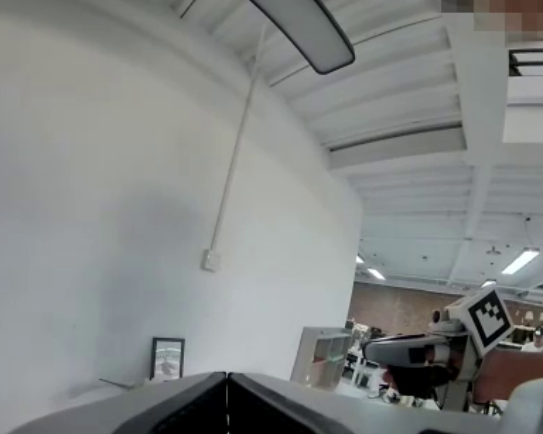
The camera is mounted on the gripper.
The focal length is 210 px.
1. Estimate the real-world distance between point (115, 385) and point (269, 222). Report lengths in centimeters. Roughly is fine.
~113 cm.
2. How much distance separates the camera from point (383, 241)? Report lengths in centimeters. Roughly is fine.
~397 cm.
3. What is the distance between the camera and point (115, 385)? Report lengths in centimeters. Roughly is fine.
~50 cm.
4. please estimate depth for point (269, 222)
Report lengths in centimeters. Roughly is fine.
~130 cm.
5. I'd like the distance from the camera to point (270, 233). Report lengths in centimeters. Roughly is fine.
~130 cm.
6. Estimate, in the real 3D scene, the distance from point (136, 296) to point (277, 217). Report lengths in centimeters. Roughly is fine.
~93 cm.
